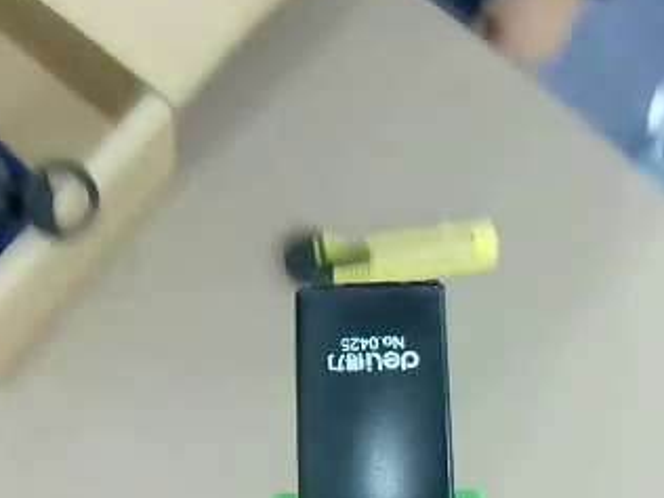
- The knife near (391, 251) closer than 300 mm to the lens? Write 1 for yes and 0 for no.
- 0
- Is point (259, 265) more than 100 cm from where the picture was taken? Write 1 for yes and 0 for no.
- 0
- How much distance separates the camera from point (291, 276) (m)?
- Estimated at 0.484 m.
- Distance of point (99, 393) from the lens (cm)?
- It's 43.9 cm away.
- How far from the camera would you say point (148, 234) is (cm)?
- Looks like 47.5 cm.
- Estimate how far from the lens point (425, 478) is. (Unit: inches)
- 4.5 in, roughly.
